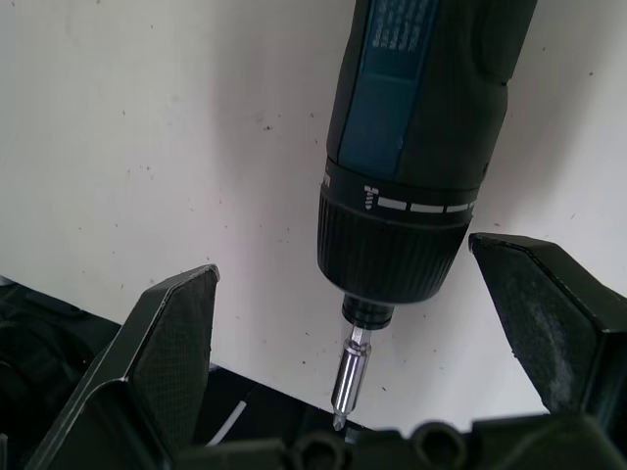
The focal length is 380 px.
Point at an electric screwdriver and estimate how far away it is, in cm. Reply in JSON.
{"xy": [421, 146], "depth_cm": 8.1}
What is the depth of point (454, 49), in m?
0.071
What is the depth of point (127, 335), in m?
0.068
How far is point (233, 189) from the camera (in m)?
0.147
